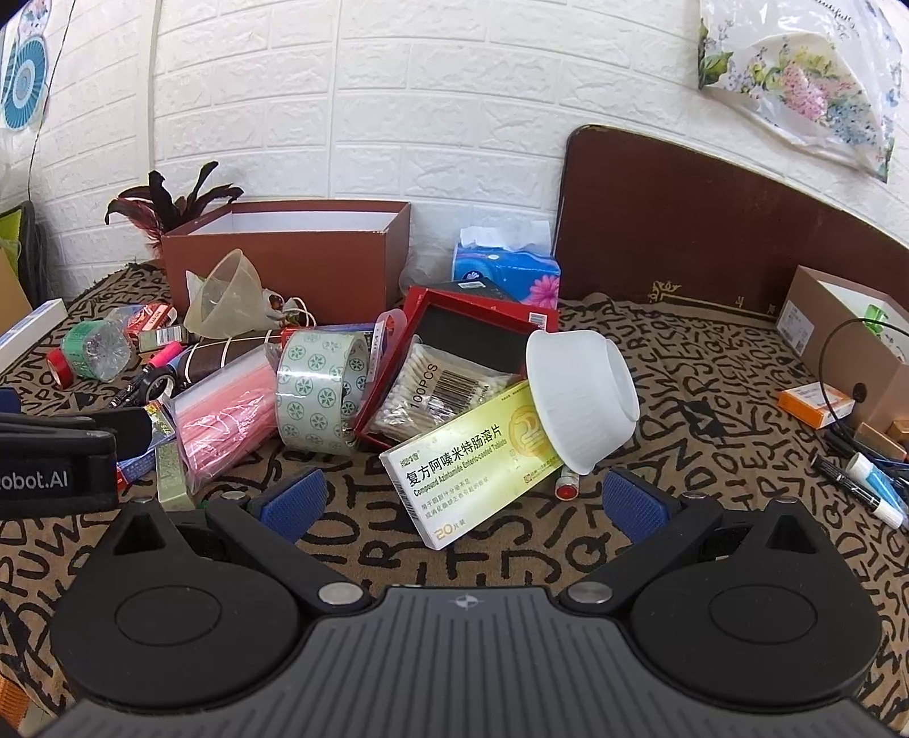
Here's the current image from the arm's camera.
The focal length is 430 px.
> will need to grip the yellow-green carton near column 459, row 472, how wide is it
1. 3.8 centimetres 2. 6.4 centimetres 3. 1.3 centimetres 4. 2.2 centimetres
2
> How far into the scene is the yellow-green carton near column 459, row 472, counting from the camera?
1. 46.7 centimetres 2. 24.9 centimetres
2
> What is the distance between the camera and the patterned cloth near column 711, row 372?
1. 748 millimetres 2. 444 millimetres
2
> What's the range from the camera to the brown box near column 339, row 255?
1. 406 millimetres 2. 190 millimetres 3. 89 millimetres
1
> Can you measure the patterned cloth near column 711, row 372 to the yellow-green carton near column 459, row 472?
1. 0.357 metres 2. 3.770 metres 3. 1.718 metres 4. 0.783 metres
1
